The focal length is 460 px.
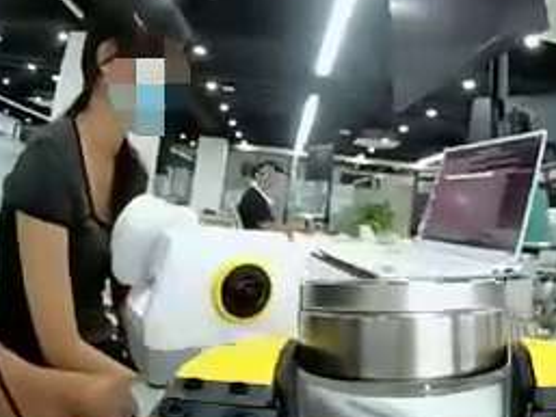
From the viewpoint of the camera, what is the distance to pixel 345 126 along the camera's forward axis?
6.05m

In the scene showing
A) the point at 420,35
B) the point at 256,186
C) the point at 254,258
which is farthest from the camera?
the point at 256,186

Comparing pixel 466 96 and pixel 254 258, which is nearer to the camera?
pixel 254 258

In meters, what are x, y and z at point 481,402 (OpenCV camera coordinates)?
(0.040, 0.043, 0.084)

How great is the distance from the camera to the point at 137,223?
19.2cm

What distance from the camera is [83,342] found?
661mm

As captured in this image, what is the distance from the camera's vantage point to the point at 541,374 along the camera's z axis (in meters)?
0.08

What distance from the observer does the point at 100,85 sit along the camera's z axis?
0.70m

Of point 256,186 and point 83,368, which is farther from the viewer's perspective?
point 256,186

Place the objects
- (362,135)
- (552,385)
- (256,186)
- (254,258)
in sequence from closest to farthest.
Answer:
1. (552,385)
2. (254,258)
3. (256,186)
4. (362,135)

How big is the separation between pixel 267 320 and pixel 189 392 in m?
0.10

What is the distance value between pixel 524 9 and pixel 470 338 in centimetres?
67.8

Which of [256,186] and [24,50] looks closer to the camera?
[256,186]

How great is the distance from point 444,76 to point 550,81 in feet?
14.88

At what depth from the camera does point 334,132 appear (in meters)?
6.09

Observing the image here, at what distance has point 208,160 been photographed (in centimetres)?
650.0

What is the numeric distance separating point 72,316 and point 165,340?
57.8cm

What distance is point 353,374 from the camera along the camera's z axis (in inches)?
3.56

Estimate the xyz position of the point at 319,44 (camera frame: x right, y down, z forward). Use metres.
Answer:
(0.412, -1.812, 4.835)

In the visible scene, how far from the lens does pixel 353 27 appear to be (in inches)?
171.52

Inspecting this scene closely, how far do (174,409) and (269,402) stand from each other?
0.02m

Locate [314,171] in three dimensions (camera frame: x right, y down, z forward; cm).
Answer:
(38.3, -38.4, 476.6)

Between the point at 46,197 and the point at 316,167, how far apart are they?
420.1cm
